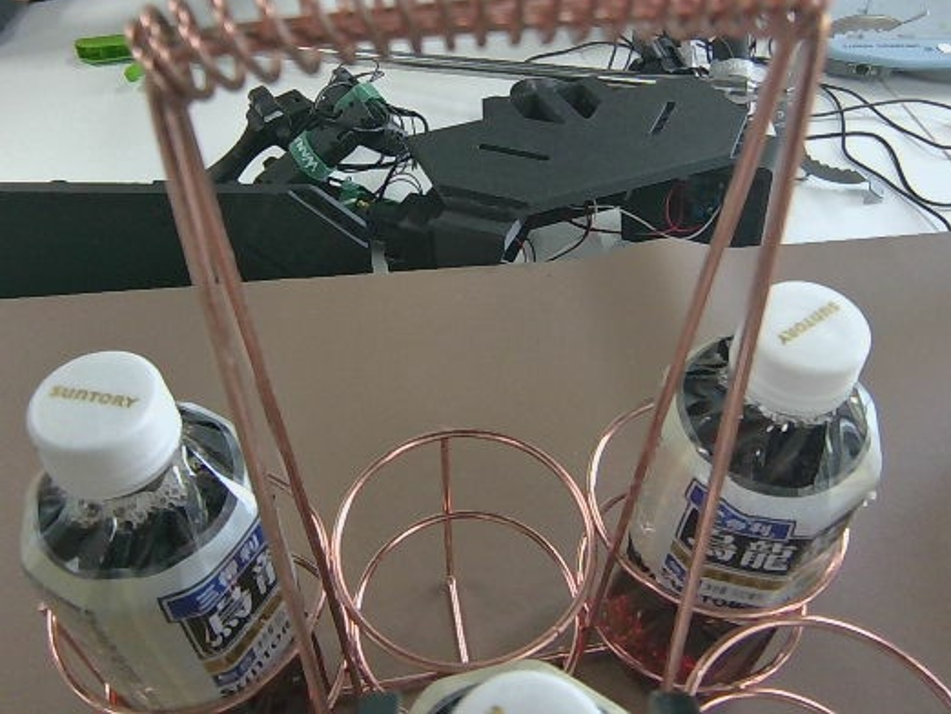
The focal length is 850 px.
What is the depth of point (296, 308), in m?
0.513
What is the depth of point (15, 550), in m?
0.396
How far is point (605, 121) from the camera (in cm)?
61.8
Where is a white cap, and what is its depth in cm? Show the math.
Location: (104, 414)
Edges: (73, 362), (136, 489)
Size in pixels = sqrt((136 - 73)**2 + (489 - 362)**2) = 142 px
Real size ~ 3.3 cm
Distance = focal length * real size / size in pixels = 850 * 3.3 / 142 = 19.8 cm
